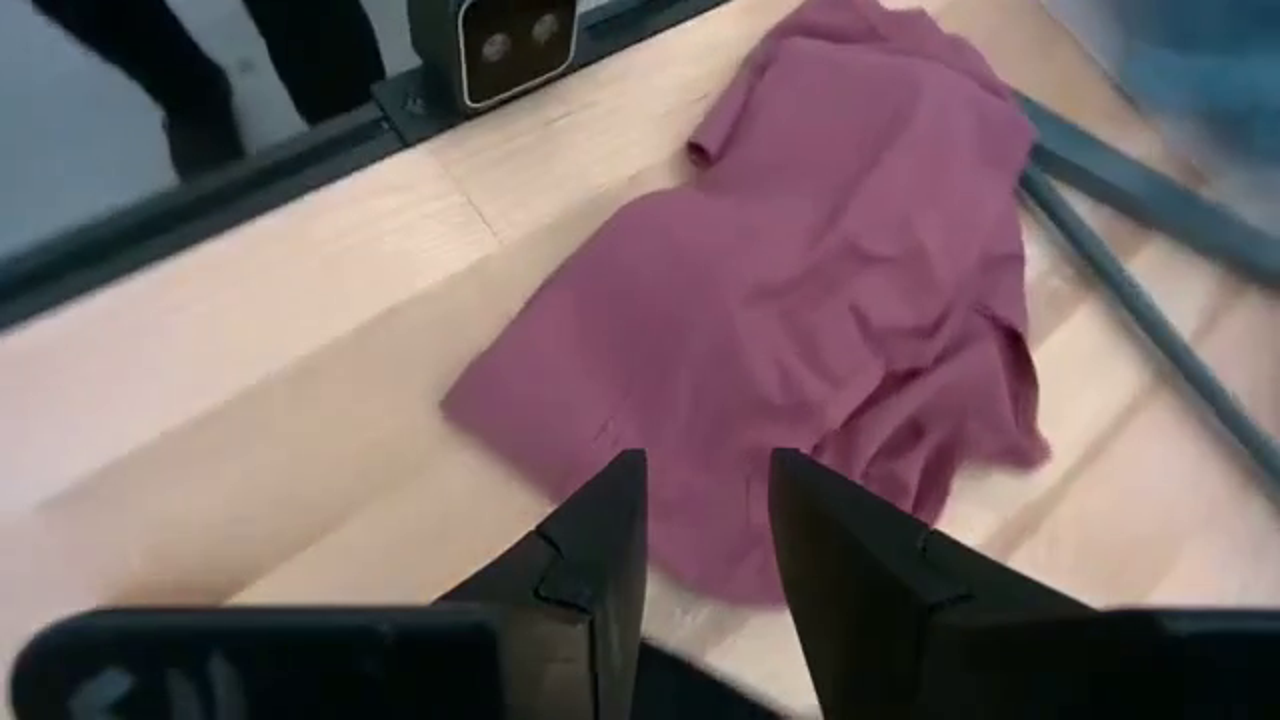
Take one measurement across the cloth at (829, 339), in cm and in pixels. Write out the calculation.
Real size ≈ 13.8 cm
Edges: (664, 191), (963, 459)
Apparent size = √((963 − 664)² + (459 − 191)²) = 402 px
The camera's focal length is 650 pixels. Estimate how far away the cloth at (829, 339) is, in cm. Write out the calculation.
Distance from the camera = focal length × real size / apparent size = 650 × 13.8 / 402 = 22.3 cm
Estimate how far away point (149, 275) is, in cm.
18.2
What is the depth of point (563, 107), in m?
0.23
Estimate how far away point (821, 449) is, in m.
0.21
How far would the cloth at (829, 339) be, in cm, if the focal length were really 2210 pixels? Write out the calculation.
Distance from the camera = focal length × real size / apparent size = 2210 × 13.8 / 402 = 75.9 cm
